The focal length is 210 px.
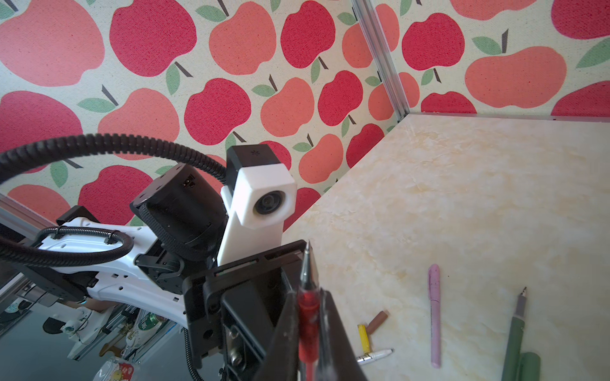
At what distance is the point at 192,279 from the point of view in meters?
0.15

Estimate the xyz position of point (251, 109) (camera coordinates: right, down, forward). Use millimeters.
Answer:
(-168, -198, 627)

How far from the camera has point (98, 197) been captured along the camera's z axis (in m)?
0.55

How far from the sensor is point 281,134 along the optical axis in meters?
0.68

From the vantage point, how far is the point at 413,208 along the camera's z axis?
483 mm

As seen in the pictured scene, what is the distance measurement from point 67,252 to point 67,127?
39.0 centimetres

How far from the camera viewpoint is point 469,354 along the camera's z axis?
281 millimetres

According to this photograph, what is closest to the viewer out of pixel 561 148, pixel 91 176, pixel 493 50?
pixel 561 148

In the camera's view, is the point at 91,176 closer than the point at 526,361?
No

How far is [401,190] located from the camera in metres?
0.54

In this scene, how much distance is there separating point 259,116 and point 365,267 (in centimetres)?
48.2

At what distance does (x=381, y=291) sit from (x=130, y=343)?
0.88m

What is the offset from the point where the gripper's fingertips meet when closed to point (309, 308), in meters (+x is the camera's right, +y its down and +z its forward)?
(0.002, -0.004, -0.012)

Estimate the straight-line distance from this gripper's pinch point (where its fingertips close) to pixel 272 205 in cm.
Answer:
5.5

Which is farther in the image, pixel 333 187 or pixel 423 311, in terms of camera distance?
pixel 333 187

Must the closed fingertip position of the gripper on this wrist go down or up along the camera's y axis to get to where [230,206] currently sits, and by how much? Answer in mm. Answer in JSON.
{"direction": "up", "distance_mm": 35}

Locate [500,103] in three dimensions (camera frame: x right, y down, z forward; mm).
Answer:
(484, -181, 536)

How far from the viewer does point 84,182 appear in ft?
1.74

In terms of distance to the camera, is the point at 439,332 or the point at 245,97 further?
the point at 245,97

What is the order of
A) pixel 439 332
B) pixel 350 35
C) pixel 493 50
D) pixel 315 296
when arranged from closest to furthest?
1. pixel 315 296
2. pixel 439 332
3. pixel 493 50
4. pixel 350 35

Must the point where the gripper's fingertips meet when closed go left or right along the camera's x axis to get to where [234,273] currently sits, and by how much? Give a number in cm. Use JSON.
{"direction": "left", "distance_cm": 5.1}

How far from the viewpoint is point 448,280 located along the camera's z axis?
1.152 feet

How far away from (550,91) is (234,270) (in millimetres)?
674

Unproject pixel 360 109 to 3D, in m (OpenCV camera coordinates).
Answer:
(0.188, -0.243, 0.770)

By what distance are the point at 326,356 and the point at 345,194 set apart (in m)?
0.61

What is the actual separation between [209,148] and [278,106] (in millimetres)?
235

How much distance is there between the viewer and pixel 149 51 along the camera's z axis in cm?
50.5
